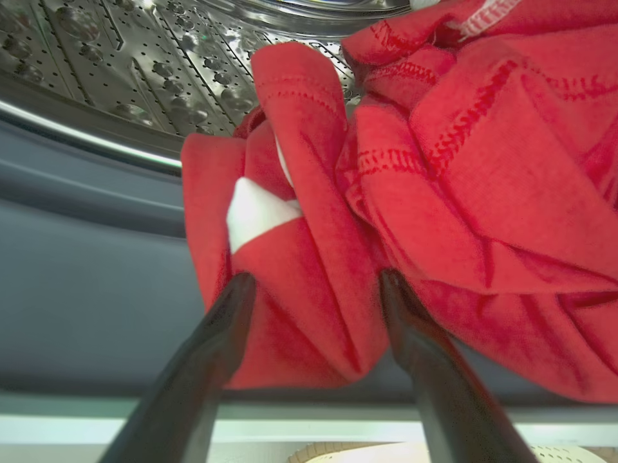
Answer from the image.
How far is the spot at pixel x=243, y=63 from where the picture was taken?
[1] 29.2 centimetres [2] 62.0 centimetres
1
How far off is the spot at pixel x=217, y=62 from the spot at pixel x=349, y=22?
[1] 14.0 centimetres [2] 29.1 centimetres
1
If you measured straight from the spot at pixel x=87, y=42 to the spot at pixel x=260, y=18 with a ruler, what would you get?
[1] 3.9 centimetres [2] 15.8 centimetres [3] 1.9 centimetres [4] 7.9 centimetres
2
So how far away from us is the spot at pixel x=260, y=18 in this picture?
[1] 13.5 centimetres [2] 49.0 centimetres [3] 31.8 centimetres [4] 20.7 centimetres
3
